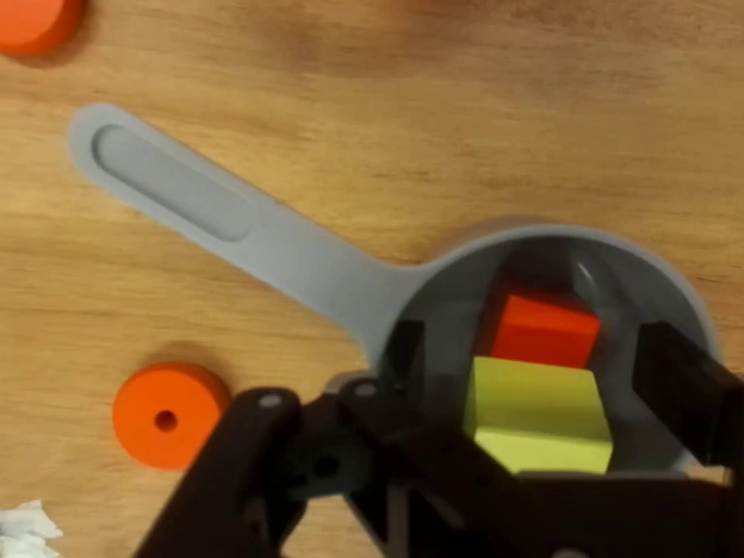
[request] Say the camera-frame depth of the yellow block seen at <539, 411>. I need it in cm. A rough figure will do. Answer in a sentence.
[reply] From the viewpoint of this photo, the yellow block seen at <539, 411> is 15cm away.
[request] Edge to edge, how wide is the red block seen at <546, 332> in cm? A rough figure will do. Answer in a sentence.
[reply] A grasp on the red block seen at <546, 332> requires a jaw opening of about 2cm.
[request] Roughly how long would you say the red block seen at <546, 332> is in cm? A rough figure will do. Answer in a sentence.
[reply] Measured along its longest side, the red block seen at <546, 332> is about 3cm.
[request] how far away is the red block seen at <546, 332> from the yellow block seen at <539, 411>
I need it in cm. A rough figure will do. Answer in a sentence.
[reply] The red block seen at <546, 332> lies at a distance from the yellow block seen at <539, 411> of about 3cm.
